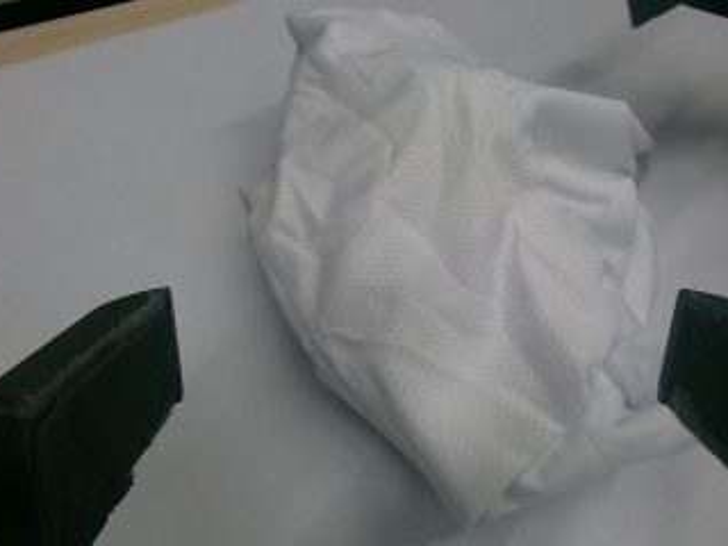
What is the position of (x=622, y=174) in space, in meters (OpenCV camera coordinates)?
(0.114, -0.044, 0.215)

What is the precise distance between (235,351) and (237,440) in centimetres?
3.3

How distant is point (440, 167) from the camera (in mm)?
168

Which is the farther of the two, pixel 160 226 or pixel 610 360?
pixel 160 226

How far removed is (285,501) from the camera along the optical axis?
0.481 ft

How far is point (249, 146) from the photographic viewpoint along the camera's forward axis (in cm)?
25.9

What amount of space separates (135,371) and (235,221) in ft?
0.509

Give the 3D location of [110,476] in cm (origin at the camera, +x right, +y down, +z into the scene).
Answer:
(-3.5, 2.8, 6.8)

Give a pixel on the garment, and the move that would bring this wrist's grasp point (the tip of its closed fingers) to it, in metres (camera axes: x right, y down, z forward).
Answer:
[462,283], offset (0.019, -0.004, 0.043)

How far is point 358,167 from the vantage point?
0.172m

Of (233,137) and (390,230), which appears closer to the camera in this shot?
(390,230)

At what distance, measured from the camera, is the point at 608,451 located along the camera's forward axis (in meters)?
0.134

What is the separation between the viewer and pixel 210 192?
0.769 ft

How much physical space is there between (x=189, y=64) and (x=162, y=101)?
0.045 metres

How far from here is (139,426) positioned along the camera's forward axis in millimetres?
75

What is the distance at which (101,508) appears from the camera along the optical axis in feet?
0.217

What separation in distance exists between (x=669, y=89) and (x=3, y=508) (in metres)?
0.414
